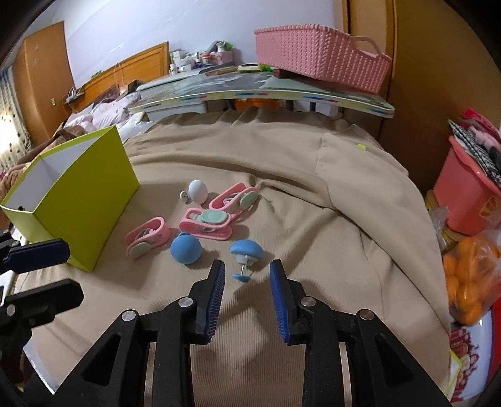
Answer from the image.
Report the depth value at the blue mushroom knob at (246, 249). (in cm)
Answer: 13.9 centimeters
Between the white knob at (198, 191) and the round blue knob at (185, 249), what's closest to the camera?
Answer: The round blue knob
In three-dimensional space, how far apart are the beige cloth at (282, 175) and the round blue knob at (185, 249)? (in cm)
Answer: 12.2 centimeters
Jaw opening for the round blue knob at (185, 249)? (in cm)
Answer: 2.6 centimeters
